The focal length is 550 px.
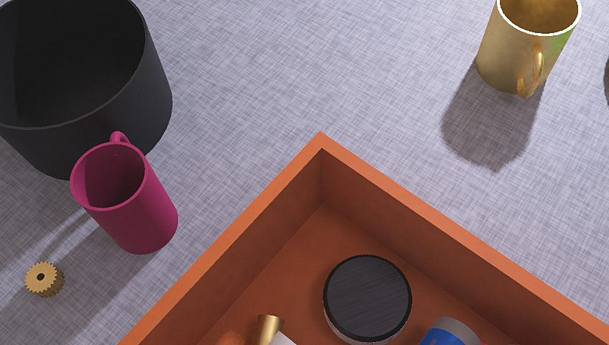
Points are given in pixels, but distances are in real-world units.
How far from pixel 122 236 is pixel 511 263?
36.4 cm

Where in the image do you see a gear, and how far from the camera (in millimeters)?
[44,279], 566 millimeters

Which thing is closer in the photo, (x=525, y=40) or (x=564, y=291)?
(x=564, y=291)

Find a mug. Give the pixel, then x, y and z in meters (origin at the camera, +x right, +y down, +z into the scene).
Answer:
(115, 185), at (-0.200, 0.013, 0.585)

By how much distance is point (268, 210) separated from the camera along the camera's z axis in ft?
1.617

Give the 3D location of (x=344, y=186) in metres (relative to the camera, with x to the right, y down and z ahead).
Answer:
(0.039, 0.014, 0.541)

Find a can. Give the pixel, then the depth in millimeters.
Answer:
(367, 300), 524 millimeters

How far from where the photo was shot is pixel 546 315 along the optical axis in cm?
45.0

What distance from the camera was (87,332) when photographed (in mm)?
559

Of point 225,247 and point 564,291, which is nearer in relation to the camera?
point 225,247

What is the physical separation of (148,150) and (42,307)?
20.3cm

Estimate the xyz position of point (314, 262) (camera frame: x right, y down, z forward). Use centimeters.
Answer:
(1.1, 9.4, 58.0)

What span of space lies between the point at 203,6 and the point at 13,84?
0.263 meters

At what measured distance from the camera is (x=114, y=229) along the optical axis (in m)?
0.534

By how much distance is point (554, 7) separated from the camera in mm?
641

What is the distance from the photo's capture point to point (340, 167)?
514 millimetres

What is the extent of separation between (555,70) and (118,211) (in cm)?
53.9

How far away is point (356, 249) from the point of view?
23.02 inches

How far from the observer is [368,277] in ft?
1.753

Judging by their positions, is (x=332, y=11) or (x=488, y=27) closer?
(x=488, y=27)
